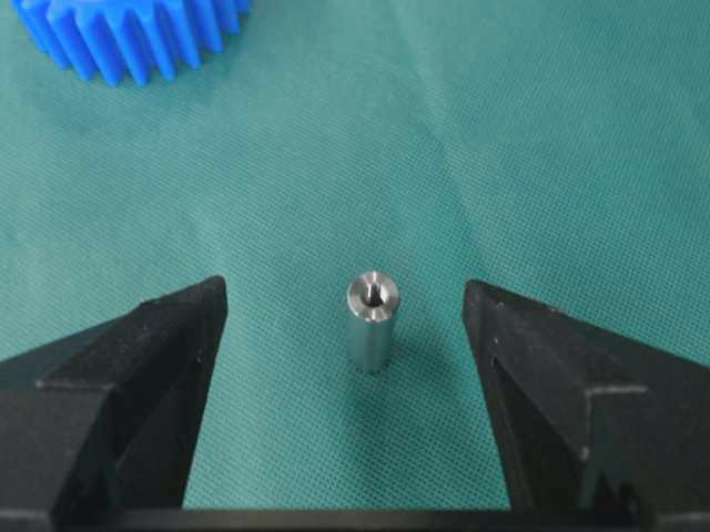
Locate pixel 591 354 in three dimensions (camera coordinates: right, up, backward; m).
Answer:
(0.034, -0.011, -0.101)

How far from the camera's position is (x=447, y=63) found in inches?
9.55

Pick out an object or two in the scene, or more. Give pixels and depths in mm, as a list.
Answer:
- shaft (371, 324): 161 mm

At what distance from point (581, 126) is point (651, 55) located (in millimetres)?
40

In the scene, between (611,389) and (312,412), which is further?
(312,412)

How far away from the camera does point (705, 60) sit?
24.3 cm

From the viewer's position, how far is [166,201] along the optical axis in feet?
0.73

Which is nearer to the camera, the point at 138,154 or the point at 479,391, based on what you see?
the point at 479,391

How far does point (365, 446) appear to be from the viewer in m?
0.19

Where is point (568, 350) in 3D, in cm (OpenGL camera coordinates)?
(3.1, -1.1, -10.4)

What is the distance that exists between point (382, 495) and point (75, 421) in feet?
0.39

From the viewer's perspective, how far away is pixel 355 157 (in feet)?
0.75

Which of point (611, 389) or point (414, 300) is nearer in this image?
point (611, 389)

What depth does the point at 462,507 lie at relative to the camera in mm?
183

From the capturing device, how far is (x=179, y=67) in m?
0.24

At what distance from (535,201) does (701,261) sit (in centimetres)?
5.1

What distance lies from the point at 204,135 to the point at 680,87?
0.517 feet

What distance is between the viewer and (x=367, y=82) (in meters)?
0.24
